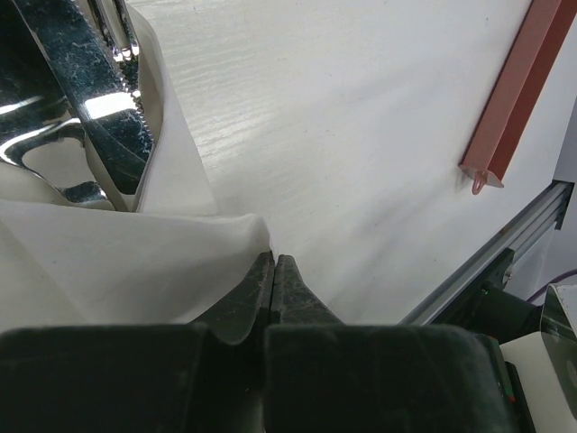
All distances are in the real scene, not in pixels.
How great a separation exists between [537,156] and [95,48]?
49.1 cm

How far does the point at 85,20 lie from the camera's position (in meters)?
0.099

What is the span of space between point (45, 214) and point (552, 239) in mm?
755

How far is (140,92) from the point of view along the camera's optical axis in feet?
0.380

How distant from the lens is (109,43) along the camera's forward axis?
0.343 ft

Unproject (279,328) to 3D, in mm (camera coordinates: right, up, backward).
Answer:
(-1, -10, -34)

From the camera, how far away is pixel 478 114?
0.289m

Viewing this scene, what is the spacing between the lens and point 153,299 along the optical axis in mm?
148

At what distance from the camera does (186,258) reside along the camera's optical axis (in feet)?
0.485

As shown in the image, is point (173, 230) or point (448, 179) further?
point (448, 179)

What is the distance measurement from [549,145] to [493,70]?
0.240 meters

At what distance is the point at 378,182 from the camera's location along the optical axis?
0.230 m

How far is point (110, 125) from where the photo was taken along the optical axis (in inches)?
4.38

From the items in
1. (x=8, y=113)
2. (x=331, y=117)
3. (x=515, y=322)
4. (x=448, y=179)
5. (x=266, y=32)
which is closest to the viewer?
(x=8, y=113)

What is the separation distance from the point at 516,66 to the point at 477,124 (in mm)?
52

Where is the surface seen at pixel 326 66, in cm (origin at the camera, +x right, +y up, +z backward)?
(1.7, 7.5, -17.0)

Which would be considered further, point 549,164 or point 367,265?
point 549,164
